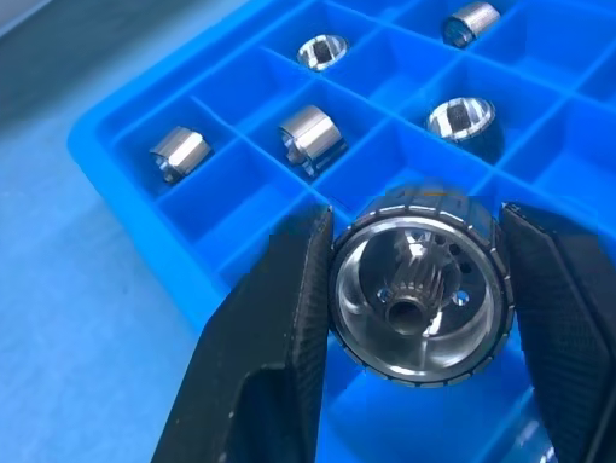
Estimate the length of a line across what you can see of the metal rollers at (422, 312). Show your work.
True span ≈ 4.2 cm
Endpoints: (417, 185), (425, 386)
Apparent span = √((425 - 417)² + (386 - 185)²) = 201 px
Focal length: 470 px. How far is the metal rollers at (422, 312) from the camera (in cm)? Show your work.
Depth = focal length · true span / apparent span = 470 · 4.2 / 201 = 9.8 cm
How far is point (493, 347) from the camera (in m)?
0.09
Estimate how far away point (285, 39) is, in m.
0.28
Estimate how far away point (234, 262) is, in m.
0.18
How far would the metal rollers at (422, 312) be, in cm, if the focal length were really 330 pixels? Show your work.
Depth = focal length · true span / apparent span = 330 · 4.2 / 201 = 6.9 cm
